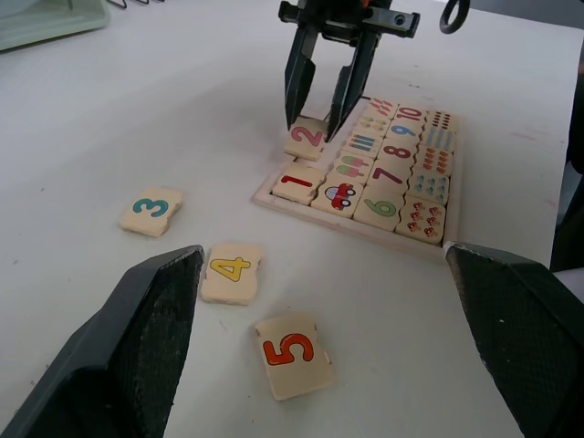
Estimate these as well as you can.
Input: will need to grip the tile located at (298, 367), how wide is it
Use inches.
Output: roughly 1.0 inches
